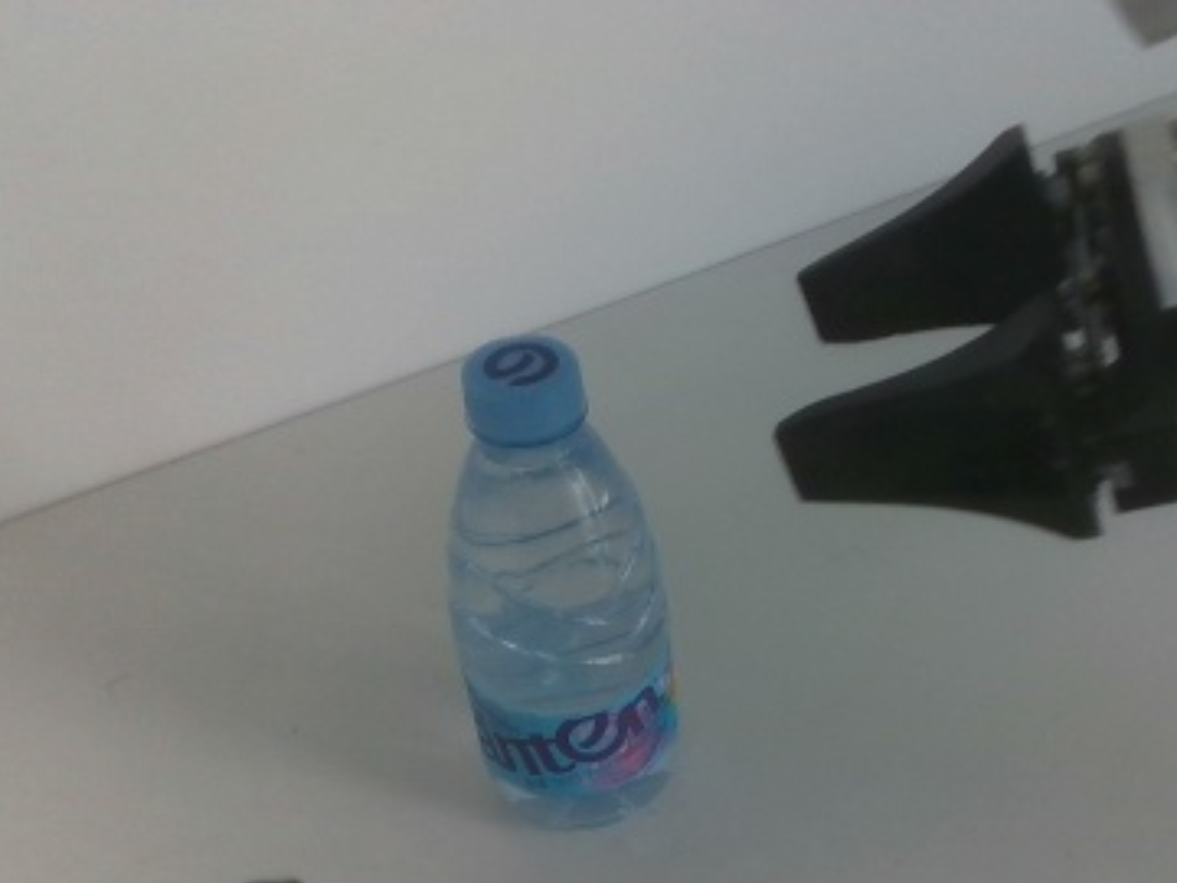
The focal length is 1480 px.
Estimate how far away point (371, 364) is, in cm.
66.0
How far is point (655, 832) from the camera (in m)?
0.472
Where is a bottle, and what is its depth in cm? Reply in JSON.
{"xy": [570, 590], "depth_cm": 41.3}
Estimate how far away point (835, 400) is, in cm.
33.5
